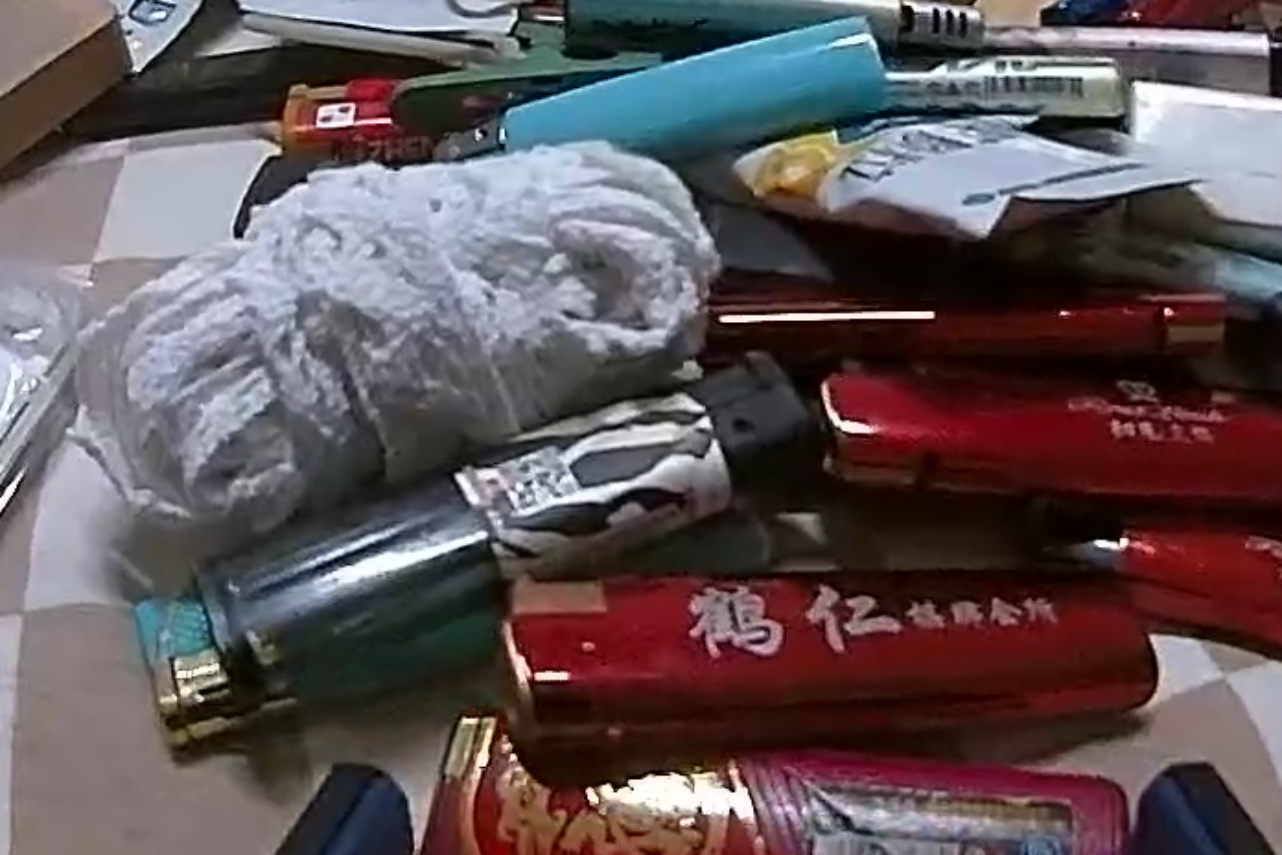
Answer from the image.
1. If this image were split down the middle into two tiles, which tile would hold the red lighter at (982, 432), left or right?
right
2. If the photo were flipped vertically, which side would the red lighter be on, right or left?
right
